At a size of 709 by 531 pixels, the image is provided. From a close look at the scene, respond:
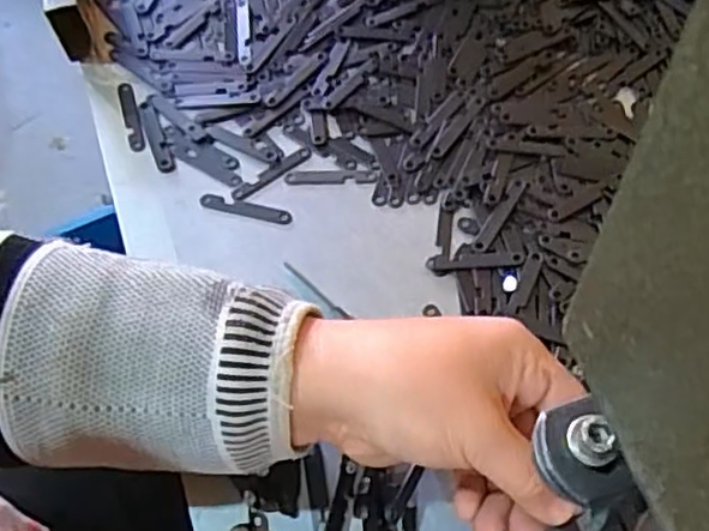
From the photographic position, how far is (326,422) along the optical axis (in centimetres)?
29.1

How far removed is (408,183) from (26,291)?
0.703 feet

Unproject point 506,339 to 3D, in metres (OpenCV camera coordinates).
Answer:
(0.060, 0.030, 0.296)

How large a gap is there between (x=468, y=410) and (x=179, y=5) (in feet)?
1.183

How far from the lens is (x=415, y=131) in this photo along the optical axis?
45.3 centimetres

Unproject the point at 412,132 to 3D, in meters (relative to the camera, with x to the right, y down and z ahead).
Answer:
(0.035, -0.076, 0.453)

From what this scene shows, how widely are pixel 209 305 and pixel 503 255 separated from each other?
17.5 cm

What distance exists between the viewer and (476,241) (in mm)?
411

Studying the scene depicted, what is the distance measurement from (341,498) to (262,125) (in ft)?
0.748

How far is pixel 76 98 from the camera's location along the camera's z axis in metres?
1.642

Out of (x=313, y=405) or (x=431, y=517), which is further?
(x=431, y=517)

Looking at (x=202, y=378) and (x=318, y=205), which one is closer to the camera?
(x=202, y=378)

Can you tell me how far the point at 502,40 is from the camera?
0.487m

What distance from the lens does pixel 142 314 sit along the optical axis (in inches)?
11.62

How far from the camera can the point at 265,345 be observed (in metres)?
0.283

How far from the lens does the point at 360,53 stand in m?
0.489

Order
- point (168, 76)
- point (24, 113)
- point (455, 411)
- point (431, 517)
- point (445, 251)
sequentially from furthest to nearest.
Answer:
point (24, 113) > point (168, 76) > point (445, 251) > point (431, 517) > point (455, 411)

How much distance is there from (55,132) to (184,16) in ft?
4.086

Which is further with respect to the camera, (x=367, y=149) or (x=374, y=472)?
(x=367, y=149)

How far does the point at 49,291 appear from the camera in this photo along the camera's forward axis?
0.982 feet

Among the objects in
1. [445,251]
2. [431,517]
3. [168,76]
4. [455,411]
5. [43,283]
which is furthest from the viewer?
[168,76]

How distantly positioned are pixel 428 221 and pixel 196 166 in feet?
0.453

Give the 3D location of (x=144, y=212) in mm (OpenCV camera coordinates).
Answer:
(-114, -28, 441)
